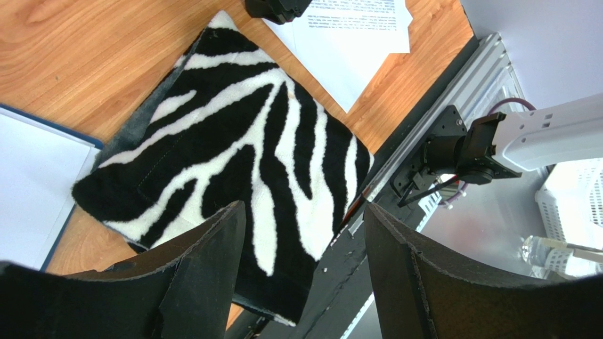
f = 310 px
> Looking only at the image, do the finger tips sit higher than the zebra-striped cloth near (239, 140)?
no
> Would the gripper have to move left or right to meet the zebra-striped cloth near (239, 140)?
left
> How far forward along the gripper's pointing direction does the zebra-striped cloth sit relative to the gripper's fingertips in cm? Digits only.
14.2
